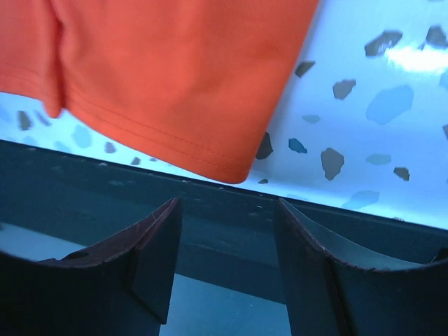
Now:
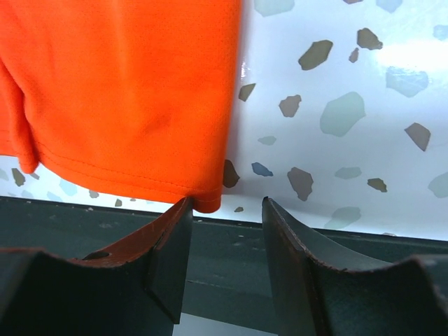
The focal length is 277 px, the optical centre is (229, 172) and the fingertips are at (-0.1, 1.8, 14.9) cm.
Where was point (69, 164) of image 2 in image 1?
[103, 114]
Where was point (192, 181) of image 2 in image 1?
[227, 150]
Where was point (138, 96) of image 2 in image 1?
[195, 56]
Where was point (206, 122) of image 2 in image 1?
[258, 92]
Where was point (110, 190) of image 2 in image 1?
[140, 147]
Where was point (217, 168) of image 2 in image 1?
[255, 141]
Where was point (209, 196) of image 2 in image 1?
[239, 167]
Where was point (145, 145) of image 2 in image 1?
[189, 107]
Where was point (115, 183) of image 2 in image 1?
[148, 141]
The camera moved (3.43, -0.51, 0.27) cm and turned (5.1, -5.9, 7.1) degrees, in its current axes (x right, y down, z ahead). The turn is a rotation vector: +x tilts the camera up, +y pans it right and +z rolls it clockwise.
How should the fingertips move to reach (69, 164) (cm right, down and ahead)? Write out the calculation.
Match in image 1: (103, 114)
Lens distortion: small
With the camera's turn undone = (103, 114) rotated by (-5.1, 5.9, -7.1) degrees = (133, 154)
Parallax in x = 133 - 69 = 64 px
Pixels from centre = 133 - 229 = -96 px
Depth = (focal length * move right - pixels from centre * move ahead) / parallax = (277 * 3.43 - (-96) * 0.27) / 64 = (950.11 - (-25.92)) / 64 = 976.03 / 64 = 15.3 cm
Right of the camera = (x - centre x) * depth / focal length = (69 - 229) * 15.3 / 277 = -8.8 cm
Down from the camera = (y - centre y) * depth / focal length = (164 - 172) * 15.3 / 277 = -0.4 cm
Offset = (right, down, depth) - fingertips = (-8.8, -0.4, 15.3) - (-0.1, 1.8, 14.9) = (-8.7, -2.2, 0.4) cm
If I closed now, would that point be between the fingertips? no
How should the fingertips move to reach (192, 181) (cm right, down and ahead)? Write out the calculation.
Match in image 1: (227, 150)
Lens distortion: small
With the camera's turn undone = (227, 150) rotated by (-5.1, 5.9, -7.1) degrees = (254, 173)
Parallax in x = 254 - 192 = 62 px
Pixels from centre = 254 - 229 = 25 px
Depth = (focal length * move right - pixels from centre * move ahead) / parallax = (277 * 3.43 - 25 * 0.27) / 62 = (950.11 - 6.75) / 62 = 943.36 / 62 = 15.2 cm
Right of the camera = (x - centre x) * depth / focal length = (192 - 229) * 15.2 / 277 = -2.0 cm
Down from the camera = (y - centre y) * depth / focal length = (181 - 172) * 15.2 / 277 = 0.5 cm
Offset = (right, down, depth) - fingertips = (-2.0, 0.5, 15.2) - (-0.1, 1.8, 14.9) = (-1.9, -1.3, 0.3) cm
If I closed now, would that point be between the fingertips? maybe
